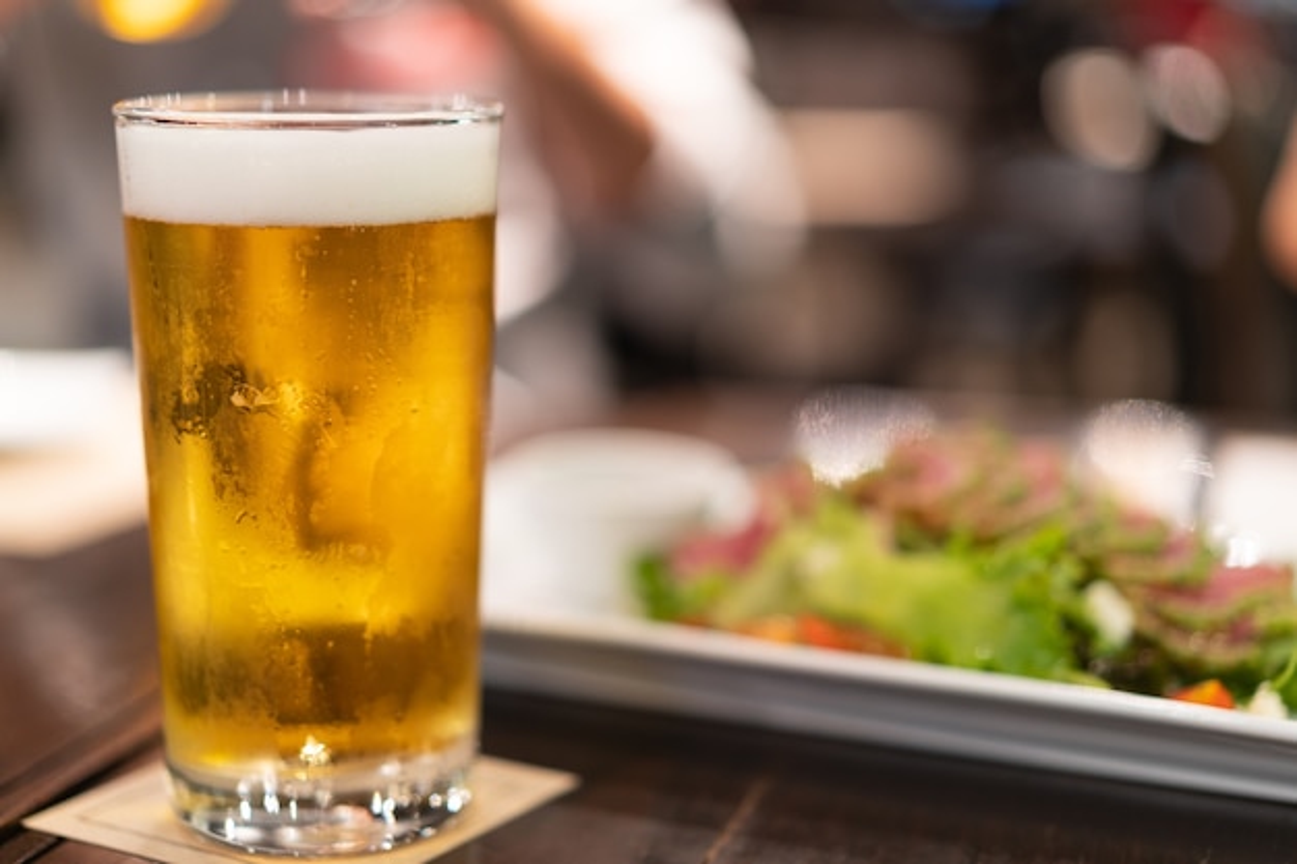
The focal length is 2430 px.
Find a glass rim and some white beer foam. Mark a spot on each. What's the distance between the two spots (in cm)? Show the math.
Glass rim: at (307, 108), depth ≈ 49.4 cm
White beer foam: at (307, 173), depth ≈ 44.3 cm
Difference in the image plane ≈ 2.0 cm
Depth difference = 49.4 - 44.3 = 5.1 cm
Straight-line distance = √(difference in the image plane² + depth difference²) = √(2.0² + 5.1²) = 5.5 cm
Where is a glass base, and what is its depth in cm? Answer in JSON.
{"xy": [322, 809], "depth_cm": 45.5}
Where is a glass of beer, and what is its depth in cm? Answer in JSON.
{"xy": [313, 452], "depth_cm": 45.0}
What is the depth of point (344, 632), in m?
0.455
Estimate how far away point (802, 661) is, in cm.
53.2
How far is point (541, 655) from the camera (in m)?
0.564
